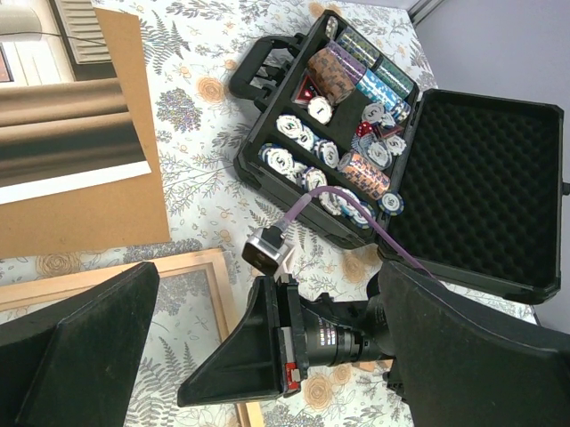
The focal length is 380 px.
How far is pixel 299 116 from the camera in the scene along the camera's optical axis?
51.3 cm

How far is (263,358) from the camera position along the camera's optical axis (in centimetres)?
31.4

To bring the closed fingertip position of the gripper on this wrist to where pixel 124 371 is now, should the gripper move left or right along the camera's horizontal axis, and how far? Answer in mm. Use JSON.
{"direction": "left", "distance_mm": 43}

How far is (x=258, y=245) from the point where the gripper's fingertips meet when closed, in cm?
22.5

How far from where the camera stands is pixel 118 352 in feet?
0.357

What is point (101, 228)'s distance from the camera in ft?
1.287

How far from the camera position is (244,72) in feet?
1.731

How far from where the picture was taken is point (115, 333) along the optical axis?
10.6 cm

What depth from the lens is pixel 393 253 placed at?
0.505 meters

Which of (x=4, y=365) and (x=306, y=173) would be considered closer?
(x=4, y=365)

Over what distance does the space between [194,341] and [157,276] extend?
0.290 metres

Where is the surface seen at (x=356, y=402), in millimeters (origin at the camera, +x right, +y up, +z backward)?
(91, -240, -483)

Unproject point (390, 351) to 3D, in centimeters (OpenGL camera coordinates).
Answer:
(9.1, -12.0, -33.1)

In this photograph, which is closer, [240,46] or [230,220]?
[230,220]

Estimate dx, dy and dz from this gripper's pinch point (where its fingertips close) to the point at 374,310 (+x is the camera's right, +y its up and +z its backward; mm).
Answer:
(81, -62, -176)

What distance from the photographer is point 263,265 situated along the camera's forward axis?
38.3cm

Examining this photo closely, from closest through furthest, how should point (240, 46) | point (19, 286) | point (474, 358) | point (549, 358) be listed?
point (549, 358), point (474, 358), point (19, 286), point (240, 46)

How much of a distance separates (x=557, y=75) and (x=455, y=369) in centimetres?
79.1

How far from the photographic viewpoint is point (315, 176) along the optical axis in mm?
492

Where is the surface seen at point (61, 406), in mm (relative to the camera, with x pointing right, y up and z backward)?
(-48, -41, -79)

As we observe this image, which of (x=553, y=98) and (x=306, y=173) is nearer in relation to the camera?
(x=306, y=173)

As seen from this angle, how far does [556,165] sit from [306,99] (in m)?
0.361

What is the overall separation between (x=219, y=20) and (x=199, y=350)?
1.500ft

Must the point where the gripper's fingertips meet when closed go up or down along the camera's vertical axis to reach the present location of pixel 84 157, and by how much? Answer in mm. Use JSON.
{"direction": "up", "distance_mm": 80}

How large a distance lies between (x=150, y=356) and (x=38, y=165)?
225 mm

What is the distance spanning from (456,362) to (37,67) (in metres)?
0.486

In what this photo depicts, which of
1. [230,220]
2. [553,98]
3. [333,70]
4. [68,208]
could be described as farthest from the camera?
[553,98]
